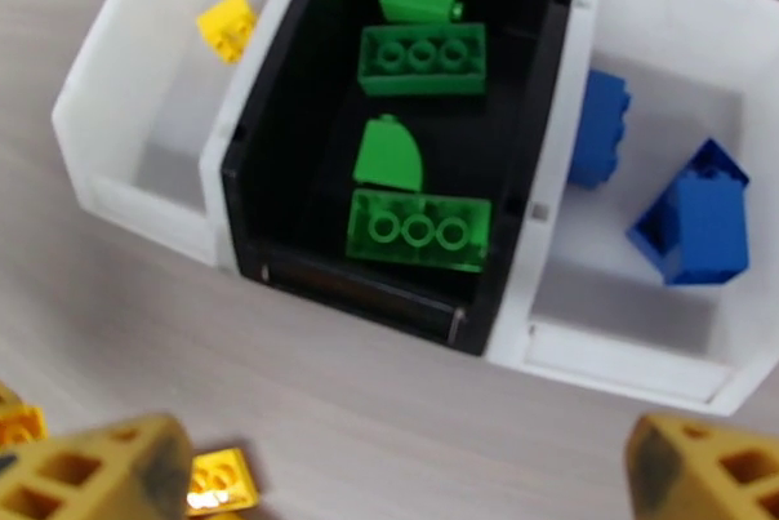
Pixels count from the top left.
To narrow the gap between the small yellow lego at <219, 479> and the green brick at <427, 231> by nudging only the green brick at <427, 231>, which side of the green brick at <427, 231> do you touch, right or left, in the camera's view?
Right.
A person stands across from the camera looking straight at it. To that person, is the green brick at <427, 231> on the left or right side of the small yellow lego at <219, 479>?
Left.
